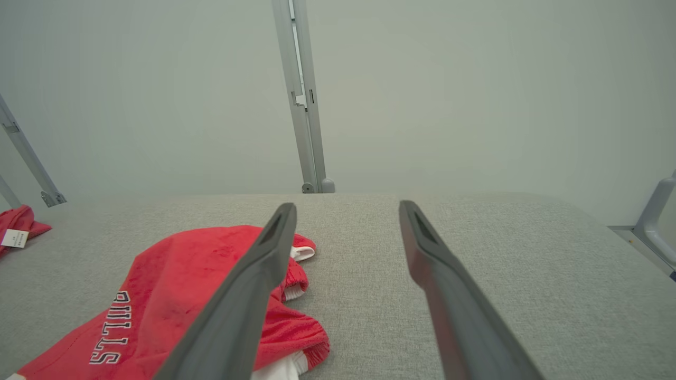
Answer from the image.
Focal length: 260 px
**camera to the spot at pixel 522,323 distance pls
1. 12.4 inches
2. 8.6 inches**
2

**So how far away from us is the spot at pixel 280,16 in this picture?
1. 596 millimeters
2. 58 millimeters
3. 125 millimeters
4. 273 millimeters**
1

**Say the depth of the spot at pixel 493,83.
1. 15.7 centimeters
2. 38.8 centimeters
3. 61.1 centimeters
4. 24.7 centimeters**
3

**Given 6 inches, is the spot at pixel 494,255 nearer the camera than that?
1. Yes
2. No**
2

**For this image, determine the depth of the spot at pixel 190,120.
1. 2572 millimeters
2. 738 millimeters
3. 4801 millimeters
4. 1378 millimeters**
2

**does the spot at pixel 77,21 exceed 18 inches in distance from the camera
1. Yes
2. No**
1

